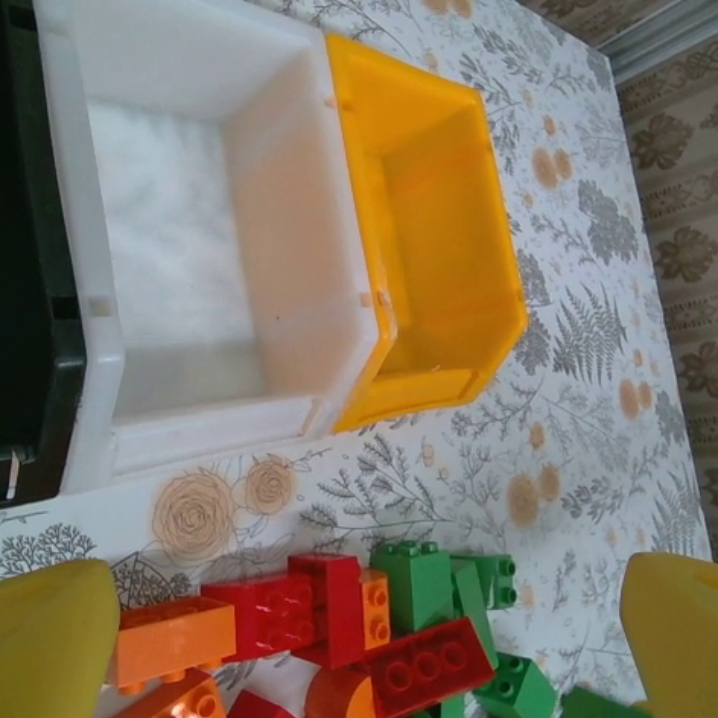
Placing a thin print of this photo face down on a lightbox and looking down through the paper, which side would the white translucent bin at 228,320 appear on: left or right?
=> Right.
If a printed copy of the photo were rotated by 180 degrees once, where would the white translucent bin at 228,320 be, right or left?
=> Right.
